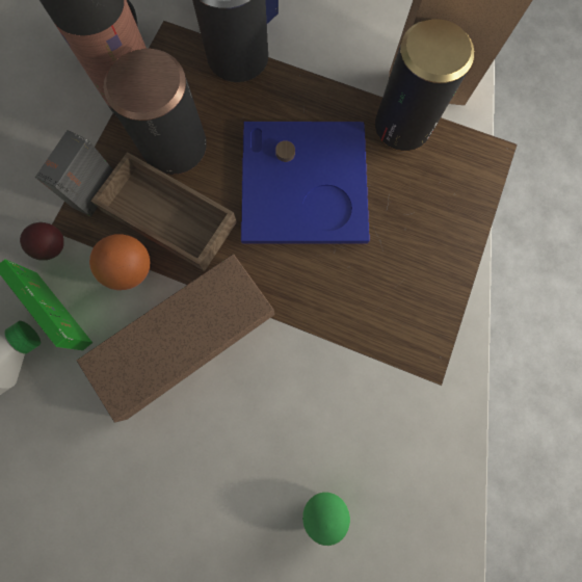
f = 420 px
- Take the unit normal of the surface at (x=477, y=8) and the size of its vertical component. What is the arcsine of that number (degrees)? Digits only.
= 0
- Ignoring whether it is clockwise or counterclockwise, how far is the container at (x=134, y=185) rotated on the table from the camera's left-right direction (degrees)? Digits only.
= 31
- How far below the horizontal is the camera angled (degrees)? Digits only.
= 78
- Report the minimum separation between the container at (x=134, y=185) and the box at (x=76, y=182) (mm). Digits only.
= 8
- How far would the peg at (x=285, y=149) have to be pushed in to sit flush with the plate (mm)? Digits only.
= 8
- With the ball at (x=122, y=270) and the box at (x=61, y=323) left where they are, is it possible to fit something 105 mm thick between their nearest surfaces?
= No
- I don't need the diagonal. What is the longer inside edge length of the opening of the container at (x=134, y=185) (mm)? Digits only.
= 126
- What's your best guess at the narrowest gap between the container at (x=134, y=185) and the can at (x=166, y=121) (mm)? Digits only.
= 5
